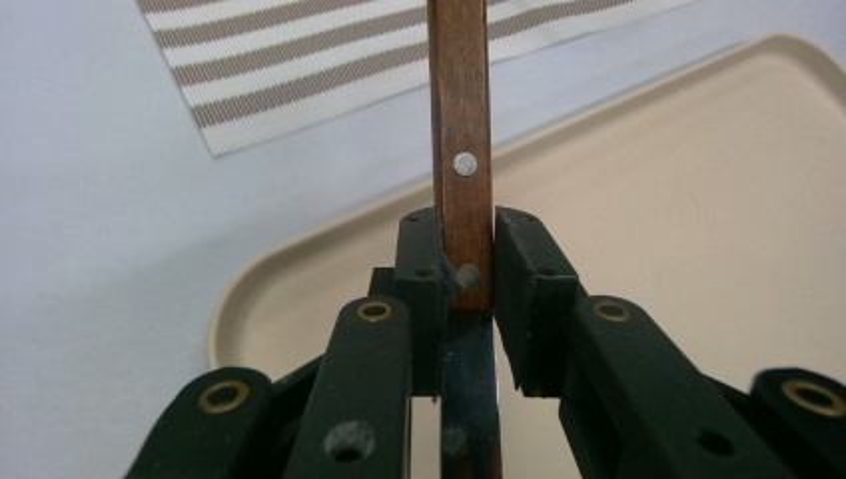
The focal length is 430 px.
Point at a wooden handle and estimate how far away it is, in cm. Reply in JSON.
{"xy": [465, 150], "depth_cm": 10.0}
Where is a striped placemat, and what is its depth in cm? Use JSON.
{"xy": [280, 62], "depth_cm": 20.2}
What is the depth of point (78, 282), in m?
0.151
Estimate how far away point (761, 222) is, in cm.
22.2
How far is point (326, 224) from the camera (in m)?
0.161
